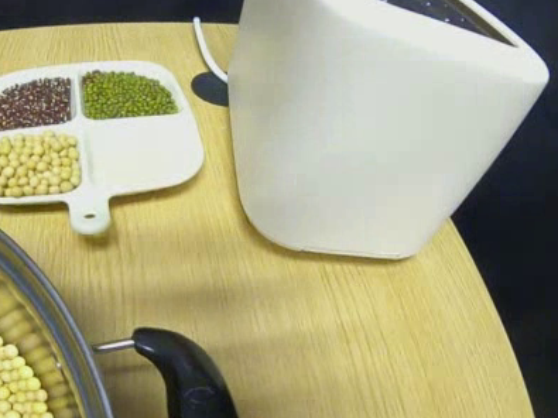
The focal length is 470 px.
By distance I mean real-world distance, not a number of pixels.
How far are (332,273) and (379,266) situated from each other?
0.118 feet

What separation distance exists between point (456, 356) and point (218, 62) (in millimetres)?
344

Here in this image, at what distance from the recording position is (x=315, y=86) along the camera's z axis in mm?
211

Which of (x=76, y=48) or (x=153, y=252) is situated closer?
(x=153, y=252)

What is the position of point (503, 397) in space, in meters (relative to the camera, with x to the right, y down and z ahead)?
(0.153, 0.121, 0.250)

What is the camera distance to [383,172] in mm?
244

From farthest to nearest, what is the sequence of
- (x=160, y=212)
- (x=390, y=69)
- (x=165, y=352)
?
(x=160, y=212), (x=390, y=69), (x=165, y=352)

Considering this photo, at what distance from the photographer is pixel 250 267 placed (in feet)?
0.86

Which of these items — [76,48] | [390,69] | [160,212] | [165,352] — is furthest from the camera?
[76,48]

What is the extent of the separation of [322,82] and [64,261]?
0.17 meters

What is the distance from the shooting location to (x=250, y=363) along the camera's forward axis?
220 mm

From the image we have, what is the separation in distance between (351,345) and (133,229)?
143 millimetres

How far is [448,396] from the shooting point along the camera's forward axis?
0.24 meters

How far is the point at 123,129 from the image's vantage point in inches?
11.57

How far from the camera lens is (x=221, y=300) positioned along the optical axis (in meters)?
0.24

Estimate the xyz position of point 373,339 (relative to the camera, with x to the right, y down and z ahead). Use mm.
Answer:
(57, 79, 252)

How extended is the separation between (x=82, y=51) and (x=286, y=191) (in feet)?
0.96

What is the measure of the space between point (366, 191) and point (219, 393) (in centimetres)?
15.4

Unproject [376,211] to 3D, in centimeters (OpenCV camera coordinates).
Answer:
(5.6, 0.0, 26.3)

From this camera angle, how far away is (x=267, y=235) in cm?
26.8

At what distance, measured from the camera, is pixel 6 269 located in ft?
0.47

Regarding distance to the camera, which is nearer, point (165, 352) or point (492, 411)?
point (165, 352)

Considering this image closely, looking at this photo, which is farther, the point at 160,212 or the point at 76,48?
the point at 76,48
